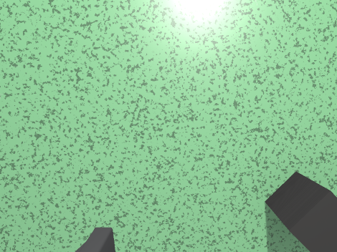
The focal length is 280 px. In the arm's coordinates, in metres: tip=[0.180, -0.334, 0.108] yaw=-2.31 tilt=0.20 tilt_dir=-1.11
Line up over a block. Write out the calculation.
Block: pixel (317, 220)
Going straight down, the gripper lands at: (212, 176)
Error right in the picture ~ 0.056 m
Error up in the picture ~ -0.014 m
Picture right, in the arm's axes = (cos(yaw), sin(yaw)) = (cos(-2.31), sin(-2.31)) = (-0.674, -0.739)
Picture up, in the arm's axes = (-sin(yaw), cos(yaw)) = (0.739, -0.674)
Move = error right * picture right + error up * picture up = 0.056 * (-0.674, -0.739) + (-0.014) * (0.739, -0.674) = (-0.048, -0.032) m
Target = tip + move = (0.180, -0.334) + (-0.048, -0.032) = (0.132, -0.366) m
Length of the move = sqrt((-0.048)**2 + (-0.032)**2) = 0.058 m
Lined up before the move (within 0.02 m)? 0.058 >= 0.02, so no
